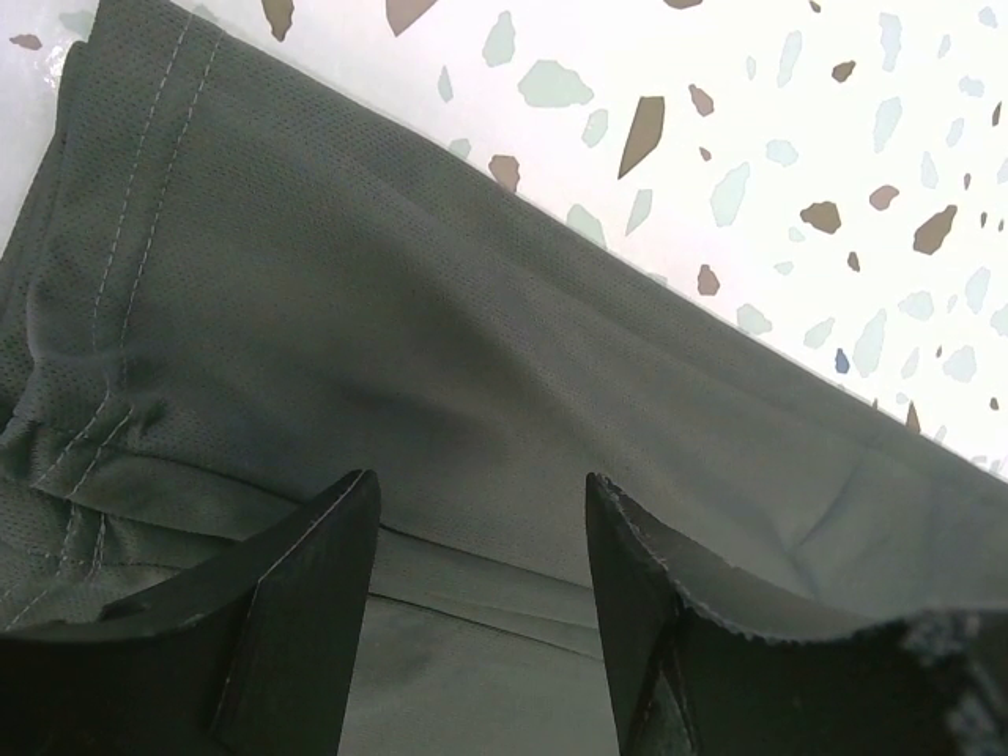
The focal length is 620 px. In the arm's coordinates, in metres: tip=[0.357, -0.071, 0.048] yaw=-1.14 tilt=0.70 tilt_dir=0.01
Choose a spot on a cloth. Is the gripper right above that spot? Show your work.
Cloth: pixel (268, 295)
Spot straight below the gripper: (442, 439)
Offset right in the picture ~ -0.046 m
Offset up in the picture ~ 0.043 m
Picture right, in the arm's axes = (cos(yaw), sin(yaw)) = (cos(-1.14), sin(-1.14)) = (0.418, -0.909)
Picture up, in the arm's axes = (-sin(yaw), cos(yaw)) = (0.909, 0.418)
Move = offset right * picture right + offset up * picture up = -0.046 * (0.418, -0.909) + 0.043 * (0.909, 0.418) = (0.020, 0.060) m
New position = tip + move = (0.357, -0.071) + (0.020, 0.060) = (0.377, -0.011) m
Distance to move = sqrt(0.020**2 + 0.060**2) = 0.063 m
Lined up (within 0.02 m)? 0.063 >= 0.02, so no
